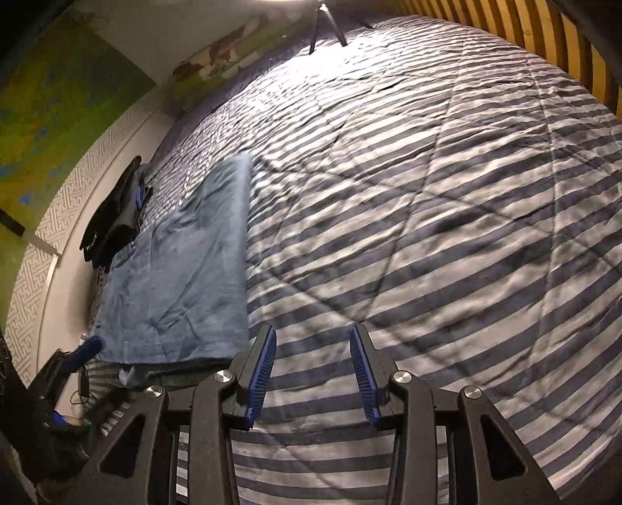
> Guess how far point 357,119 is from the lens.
I'd estimate 0.213 meters.
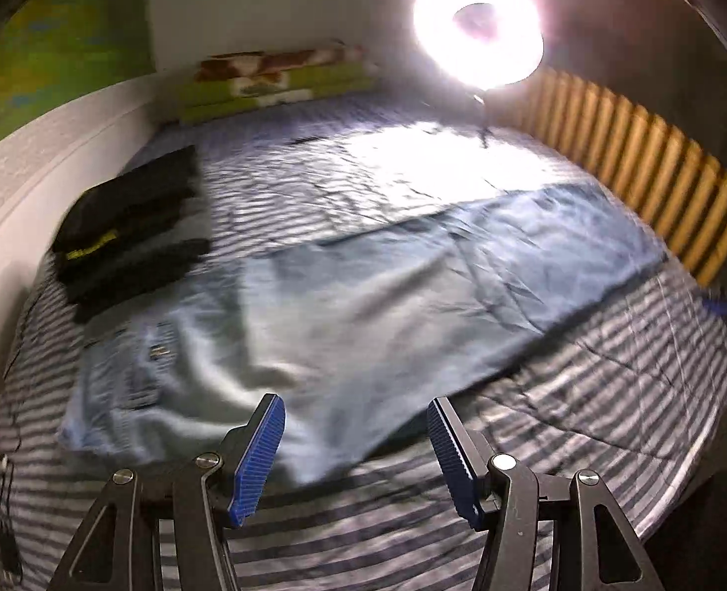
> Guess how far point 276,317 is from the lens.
I'd estimate 0.284 meters.
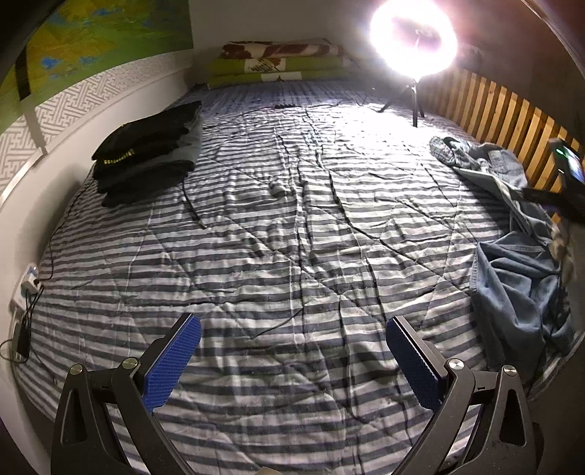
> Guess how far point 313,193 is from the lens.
I'd estimate 0.403 meters.
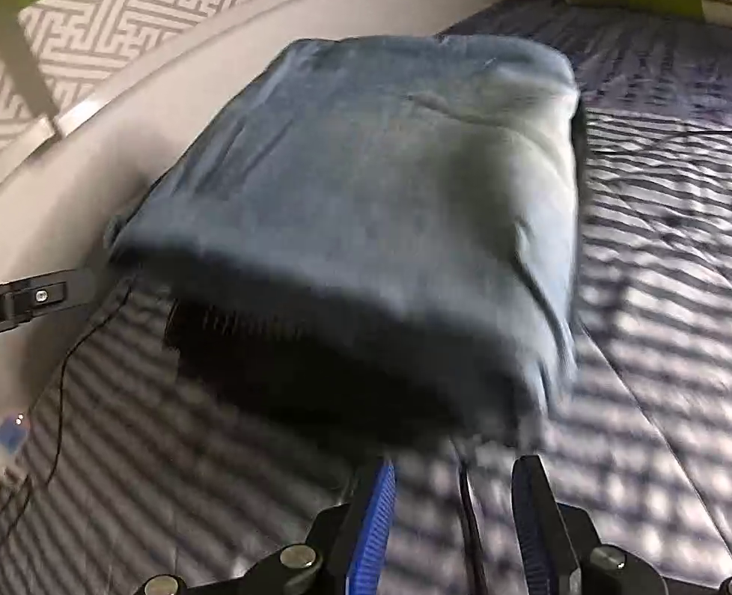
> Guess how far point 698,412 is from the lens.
I'd estimate 0.192 meters.
